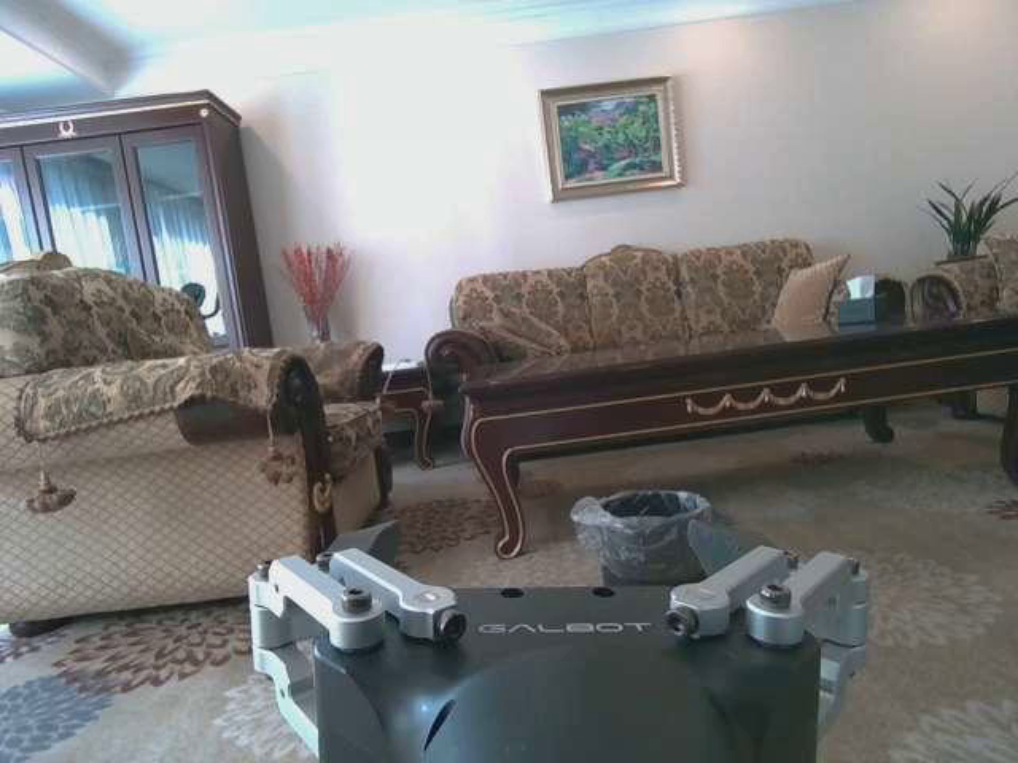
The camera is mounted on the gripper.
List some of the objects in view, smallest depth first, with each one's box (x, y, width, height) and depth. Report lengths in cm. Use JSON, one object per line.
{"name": "trash bin", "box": [571, 491, 142, 94], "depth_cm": 115.5}
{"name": "floral patterned sofa", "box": [0, 267, 390, 356], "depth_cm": 156.2}
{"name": "beige cushion", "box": [0, 269, 212, 109], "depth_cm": 164.4}
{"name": "dark wooden coffee table", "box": [463, 315, 555, 243], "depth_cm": 173.2}
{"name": "beige cushion", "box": [324, 401, 59, 79], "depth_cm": 188.6}
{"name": "tissue box", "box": [838, 292, 50, 34], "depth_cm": 205.8}
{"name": "wooden side table", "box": [382, 361, 60, 108], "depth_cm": 302.7}
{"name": "beige cushion", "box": [476, 307, 95, 54], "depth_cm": 305.1}
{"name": "beige cushion", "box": [771, 254, 78, 75], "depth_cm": 319.3}
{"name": "dark wooden glass cabinet", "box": [0, 91, 272, 256], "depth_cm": 335.9}
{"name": "beige cushion", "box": [678, 240, 136, 95], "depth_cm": 347.8}
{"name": "beige cushion", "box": [582, 245, 107, 105], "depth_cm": 350.6}
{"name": "floral patterned sofa", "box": [426, 240, 388, 132], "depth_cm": 350.9}
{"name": "beige cushion", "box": [450, 267, 143, 84], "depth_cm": 351.0}
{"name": "green potted plant", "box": [927, 175, 91, 86], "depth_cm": 356.0}
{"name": "red dried flower bouquet", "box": [282, 243, 70, 99], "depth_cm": 365.0}
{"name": "framed landscape painting", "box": [541, 76, 141, 124], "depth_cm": 371.9}

